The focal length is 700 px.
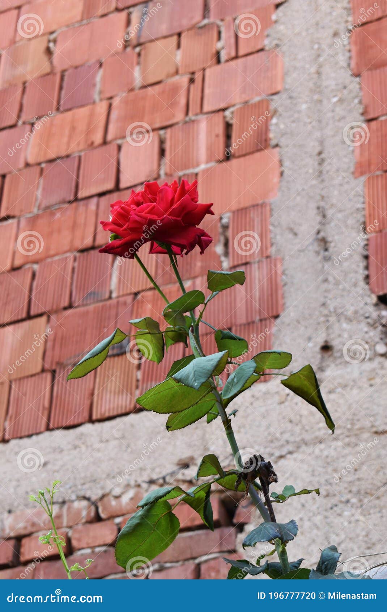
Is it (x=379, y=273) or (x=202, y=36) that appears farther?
(x=202, y=36)

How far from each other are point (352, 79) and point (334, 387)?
1023 millimetres

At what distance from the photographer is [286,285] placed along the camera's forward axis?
202cm

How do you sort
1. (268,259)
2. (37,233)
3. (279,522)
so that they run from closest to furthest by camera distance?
(279,522) < (268,259) < (37,233)

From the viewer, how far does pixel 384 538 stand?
1.59m

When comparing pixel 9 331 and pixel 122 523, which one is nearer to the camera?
pixel 122 523

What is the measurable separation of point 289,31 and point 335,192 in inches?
27.3

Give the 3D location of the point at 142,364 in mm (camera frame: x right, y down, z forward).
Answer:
(-153, 174, 2100)

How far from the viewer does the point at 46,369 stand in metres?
2.24

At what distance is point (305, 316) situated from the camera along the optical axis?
6.40 ft

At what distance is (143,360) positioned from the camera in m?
2.11

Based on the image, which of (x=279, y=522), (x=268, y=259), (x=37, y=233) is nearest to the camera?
(x=279, y=522)

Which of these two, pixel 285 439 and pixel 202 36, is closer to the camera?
pixel 285 439

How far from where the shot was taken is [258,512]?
5.90 ft

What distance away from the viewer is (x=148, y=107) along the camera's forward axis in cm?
252

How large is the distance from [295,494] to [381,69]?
162 centimetres

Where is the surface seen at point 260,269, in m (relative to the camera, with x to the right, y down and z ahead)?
(0.20, -0.11, 2.07)

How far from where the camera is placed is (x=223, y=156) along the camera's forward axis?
2.30 m

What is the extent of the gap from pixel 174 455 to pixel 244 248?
25.5 inches

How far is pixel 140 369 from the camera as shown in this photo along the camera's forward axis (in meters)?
2.09

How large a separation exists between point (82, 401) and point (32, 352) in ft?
0.94

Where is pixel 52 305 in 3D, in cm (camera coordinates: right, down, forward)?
(-47, 0, 233)

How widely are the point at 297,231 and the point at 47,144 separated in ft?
3.61
